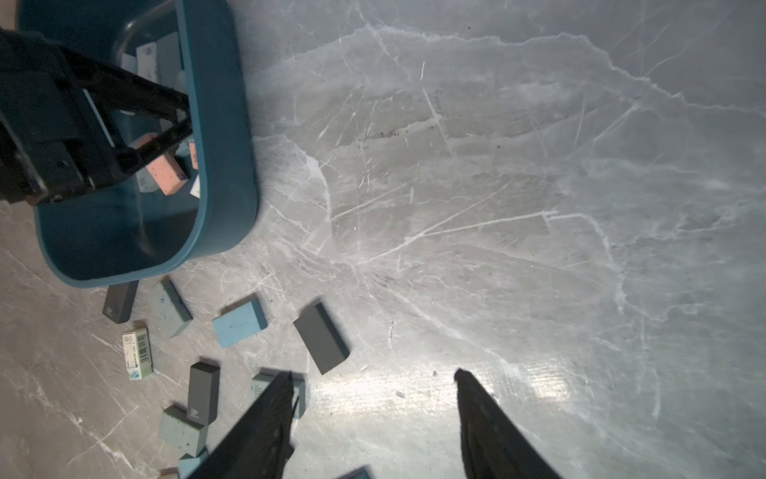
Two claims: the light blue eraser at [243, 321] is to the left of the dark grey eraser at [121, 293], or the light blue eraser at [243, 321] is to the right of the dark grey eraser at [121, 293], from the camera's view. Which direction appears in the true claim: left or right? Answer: Right
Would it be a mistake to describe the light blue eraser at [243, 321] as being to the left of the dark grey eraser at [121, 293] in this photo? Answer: Yes
